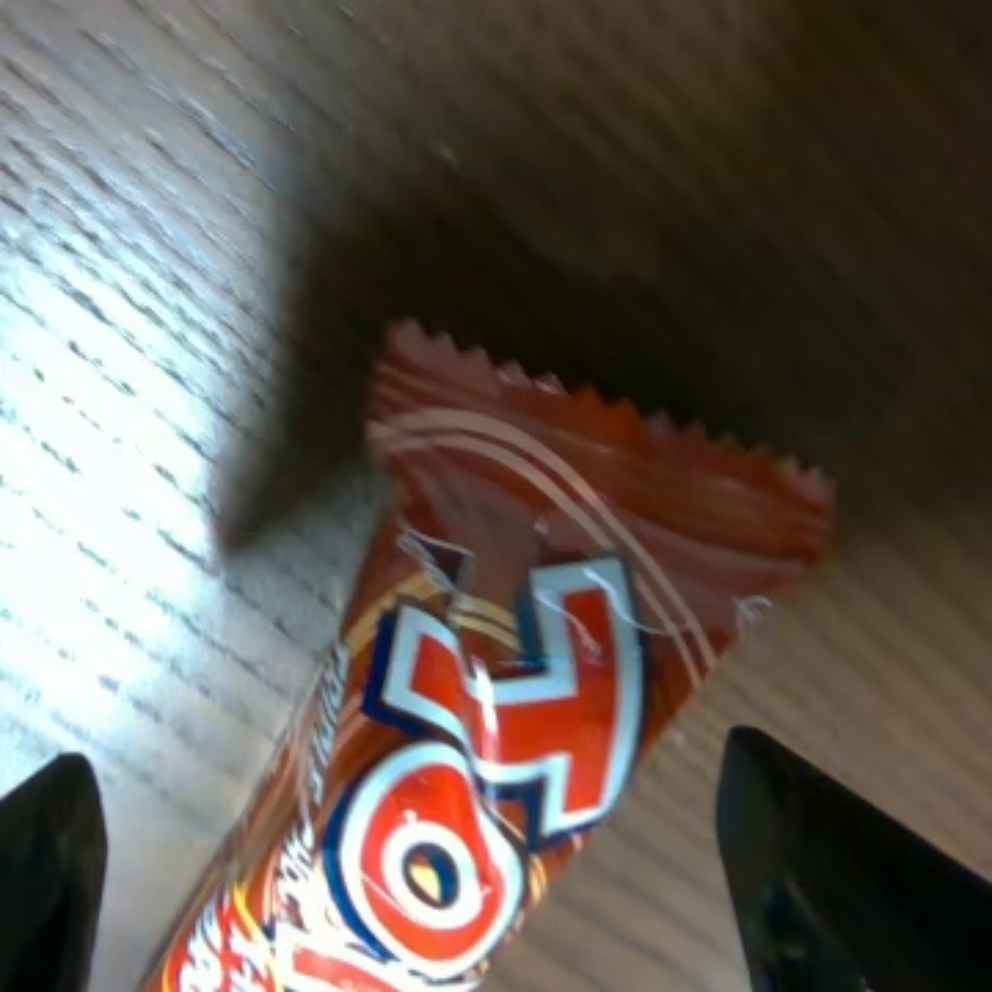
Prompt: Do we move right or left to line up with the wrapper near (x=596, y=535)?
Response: It's right for the wrapper near (x=596, y=535).

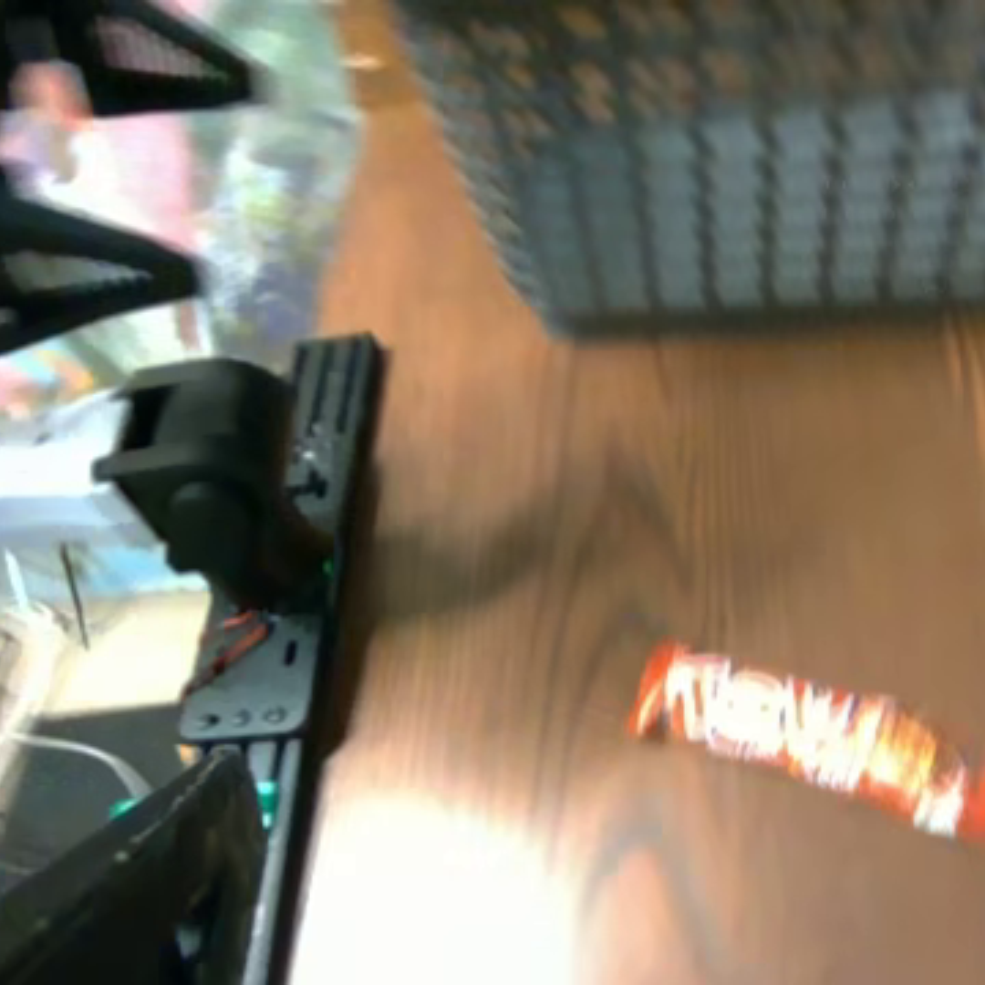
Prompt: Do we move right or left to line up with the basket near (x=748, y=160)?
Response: It's right for the basket near (x=748, y=160).

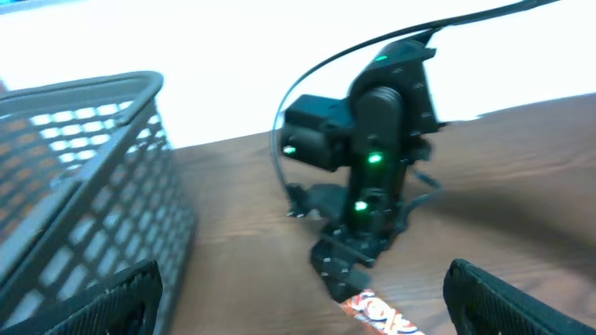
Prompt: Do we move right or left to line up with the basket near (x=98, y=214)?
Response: It's left for the basket near (x=98, y=214).

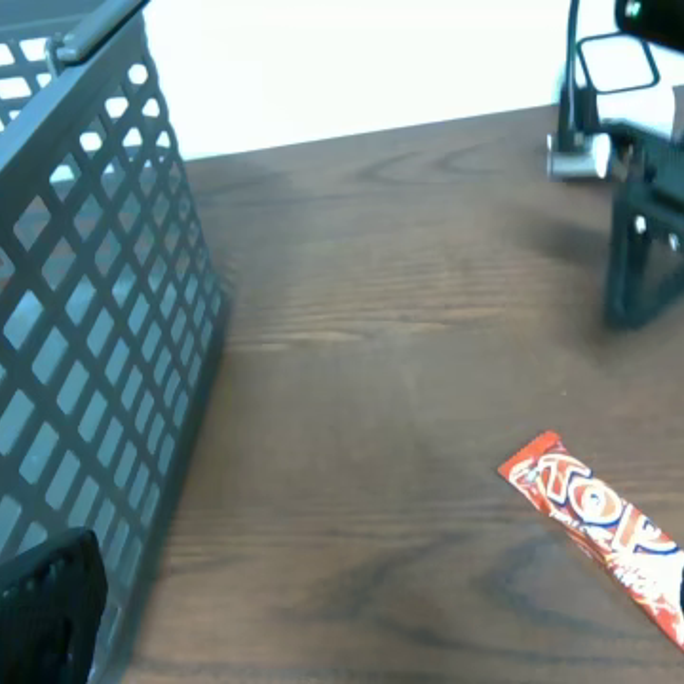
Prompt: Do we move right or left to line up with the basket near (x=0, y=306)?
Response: It's left for the basket near (x=0, y=306).

